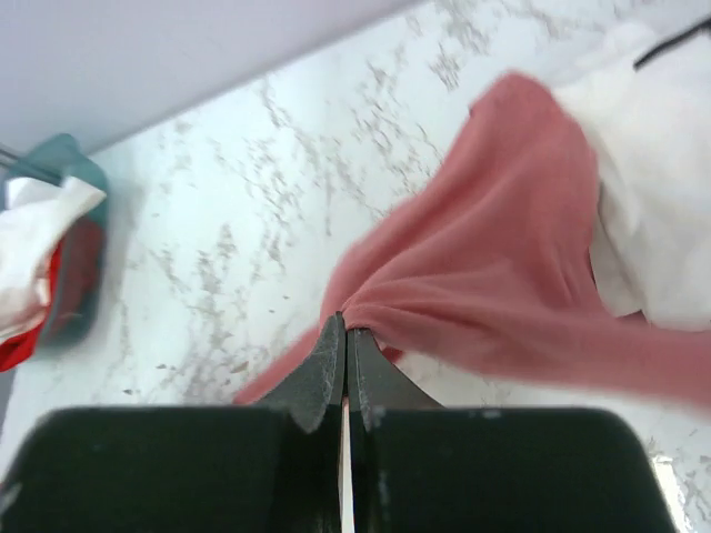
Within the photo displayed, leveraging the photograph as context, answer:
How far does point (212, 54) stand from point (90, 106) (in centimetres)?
23.7

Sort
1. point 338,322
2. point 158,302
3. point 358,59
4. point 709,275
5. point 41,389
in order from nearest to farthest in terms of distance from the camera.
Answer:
1. point 338,322
2. point 709,275
3. point 358,59
4. point 158,302
5. point 41,389

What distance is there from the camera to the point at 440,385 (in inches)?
14.44

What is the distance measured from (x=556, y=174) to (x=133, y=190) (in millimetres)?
624

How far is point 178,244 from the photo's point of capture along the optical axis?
587mm

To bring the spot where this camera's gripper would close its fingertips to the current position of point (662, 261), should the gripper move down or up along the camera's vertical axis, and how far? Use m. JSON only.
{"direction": "up", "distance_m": 0.024}

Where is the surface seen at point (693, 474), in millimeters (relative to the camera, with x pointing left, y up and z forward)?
(-217, -132, 275)

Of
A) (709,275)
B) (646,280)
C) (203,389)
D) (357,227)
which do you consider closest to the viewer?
(709,275)

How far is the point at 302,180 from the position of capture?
51.2 centimetres

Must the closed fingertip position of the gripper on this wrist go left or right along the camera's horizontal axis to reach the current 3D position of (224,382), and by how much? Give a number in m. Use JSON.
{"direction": "left", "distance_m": 0.140}

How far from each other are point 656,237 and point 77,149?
0.734 m

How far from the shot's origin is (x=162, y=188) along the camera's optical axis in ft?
2.105

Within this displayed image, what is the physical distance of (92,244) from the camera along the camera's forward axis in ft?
2.106

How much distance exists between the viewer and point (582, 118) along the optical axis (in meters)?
0.306

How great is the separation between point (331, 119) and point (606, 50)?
29.4cm

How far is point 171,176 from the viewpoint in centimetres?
64.1

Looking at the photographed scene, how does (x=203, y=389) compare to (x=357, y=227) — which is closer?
(x=357, y=227)

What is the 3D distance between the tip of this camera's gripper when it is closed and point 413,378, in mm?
249

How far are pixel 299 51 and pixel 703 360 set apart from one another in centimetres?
54.8

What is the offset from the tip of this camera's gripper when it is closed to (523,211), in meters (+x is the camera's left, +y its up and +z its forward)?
(-0.109, 0.056, 0.124)

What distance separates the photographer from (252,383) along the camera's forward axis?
1.502 ft

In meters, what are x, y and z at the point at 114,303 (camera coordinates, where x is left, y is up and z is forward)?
(0.341, -0.052, 0.616)

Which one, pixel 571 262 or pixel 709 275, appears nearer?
pixel 709 275

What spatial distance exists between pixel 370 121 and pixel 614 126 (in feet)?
0.858

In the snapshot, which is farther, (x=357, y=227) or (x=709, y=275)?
(x=357, y=227)

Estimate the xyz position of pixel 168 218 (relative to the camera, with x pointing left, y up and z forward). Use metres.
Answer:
(0.263, 0.070, 0.615)

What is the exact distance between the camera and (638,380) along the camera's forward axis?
25.2cm
